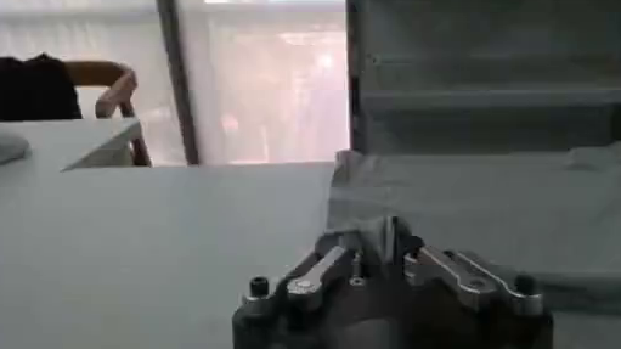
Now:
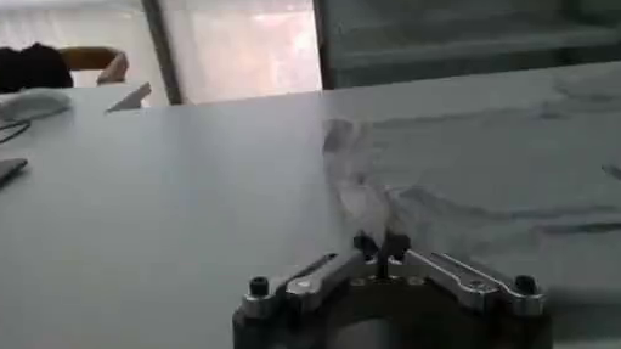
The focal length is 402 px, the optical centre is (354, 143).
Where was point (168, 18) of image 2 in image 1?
[186, 36]
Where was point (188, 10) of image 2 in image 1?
[209, 27]
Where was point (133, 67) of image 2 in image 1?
[141, 86]
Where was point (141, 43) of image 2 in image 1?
[156, 60]
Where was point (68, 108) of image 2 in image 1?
[24, 157]
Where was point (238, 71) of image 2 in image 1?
[257, 97]
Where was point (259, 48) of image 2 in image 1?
[282, 74]
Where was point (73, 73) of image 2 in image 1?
[77, 89]
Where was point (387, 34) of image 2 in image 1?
[428, 71]
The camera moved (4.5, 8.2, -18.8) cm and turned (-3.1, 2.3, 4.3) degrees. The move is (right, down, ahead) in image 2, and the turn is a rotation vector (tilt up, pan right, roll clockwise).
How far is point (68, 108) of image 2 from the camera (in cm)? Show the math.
Same point in image 1: (24, 157)
Lens distortion: small
Corrected for the turn = (24, 157) rotated by (3.1, -2.3, -4.3) degrees = (-2, 161)
Shift in x = -2 - 68 = -70 px
Pixels from centre = -2 - 354 = -356 px
Depth = (focal length × move right - pixels from centre × move ahead) / shift = (402 × 4.5 - (-356) × (-18.8)) / (-70) = (1809 - 6692.8) / (-70) = -4883.8 / (-70) = 69.8 cm
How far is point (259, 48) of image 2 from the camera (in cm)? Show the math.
Same point in image 1: (282, 74)
Lens distortion: small
Corrected for the turn = (282, 74) rotated by (3.1, -2.3, -4.3) degrees = (258, 57)
Shift in y = 57 - 48 = 9 px, too small to triangulate
Estimated depth ≈ 175.5 cm
